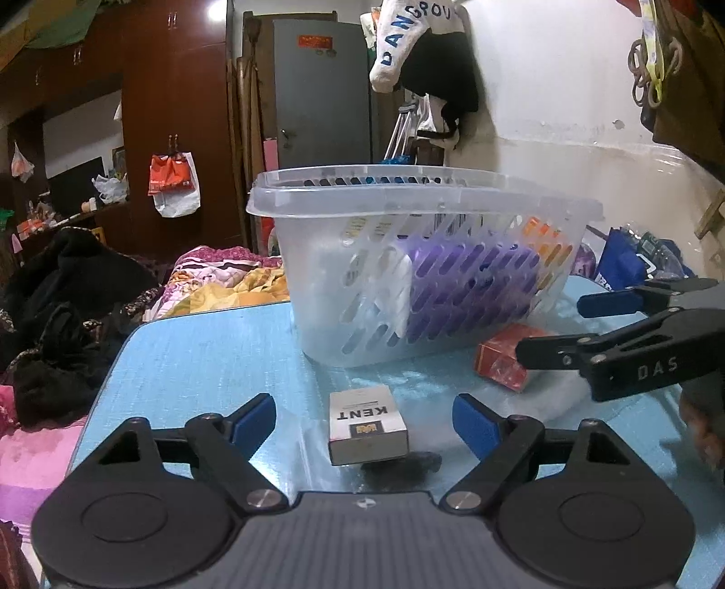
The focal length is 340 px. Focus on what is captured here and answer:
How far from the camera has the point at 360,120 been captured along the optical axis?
234.2 centimetres

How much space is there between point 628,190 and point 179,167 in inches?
90.83

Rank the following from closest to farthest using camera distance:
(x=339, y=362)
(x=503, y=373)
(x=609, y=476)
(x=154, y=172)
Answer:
(x=609, y=476), (x=503, y=373), (x=339, y=362), (x=154, y=172)

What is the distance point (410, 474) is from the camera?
158 millimetres

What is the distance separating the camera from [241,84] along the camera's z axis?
195.2 cm

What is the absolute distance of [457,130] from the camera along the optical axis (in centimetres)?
124.6

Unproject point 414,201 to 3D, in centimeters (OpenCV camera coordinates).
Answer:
(2.8, -6.5, 17.3)

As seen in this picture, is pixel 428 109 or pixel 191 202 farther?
pixel 191 202

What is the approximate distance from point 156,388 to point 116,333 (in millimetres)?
759

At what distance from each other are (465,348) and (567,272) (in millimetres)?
122

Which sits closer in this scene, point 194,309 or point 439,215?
point 439,215

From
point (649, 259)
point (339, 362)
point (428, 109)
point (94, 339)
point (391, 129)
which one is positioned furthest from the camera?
point (391, 129)

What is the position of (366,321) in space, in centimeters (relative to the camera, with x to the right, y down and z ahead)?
(0.2, 0.0, 22.6)

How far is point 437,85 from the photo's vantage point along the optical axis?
1.038 meters

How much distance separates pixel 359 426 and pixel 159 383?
16.8 centimetres

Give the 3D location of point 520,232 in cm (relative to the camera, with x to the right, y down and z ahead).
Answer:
(11.3, -6.5, 21.7)

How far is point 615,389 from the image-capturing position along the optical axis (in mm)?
115

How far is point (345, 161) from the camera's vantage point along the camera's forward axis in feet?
8.103

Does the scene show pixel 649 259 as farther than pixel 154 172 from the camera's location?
No

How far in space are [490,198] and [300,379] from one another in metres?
0.174

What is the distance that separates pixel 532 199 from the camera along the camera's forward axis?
19.2cm

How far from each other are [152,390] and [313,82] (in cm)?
263.2

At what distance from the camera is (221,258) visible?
112.0 centimetres
